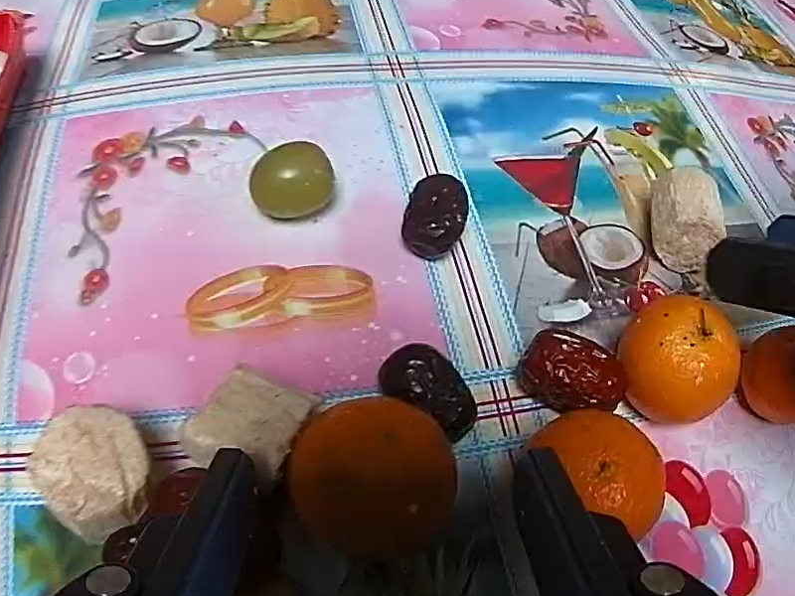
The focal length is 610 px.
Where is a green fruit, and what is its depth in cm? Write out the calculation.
Position in the image: (290, 179)
Endpoints: (249, 180), (334, 180)
Span in pixels = 334 − 249 = 85 px
Real span ≈ 2.6 cm
Depth = focal length × real span ÷ span in pixels = 610 × 2.6 ÷ 85 = 18.7 cm
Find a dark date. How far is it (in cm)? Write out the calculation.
Position in the image: (416, 372)
Endpoints: (390, 357), (475, 418)
Span in pixels = √((475 − 390)² + (418 − 357)²) = 105 px
Real span ≈ 2.6 cm
Depth = focal length × real span ÷ span in pixels = 610 × 2.6 ÷ 105 = 15.1 cm
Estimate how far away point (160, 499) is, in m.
0.126
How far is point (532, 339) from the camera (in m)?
0.177
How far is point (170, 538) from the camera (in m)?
0.085
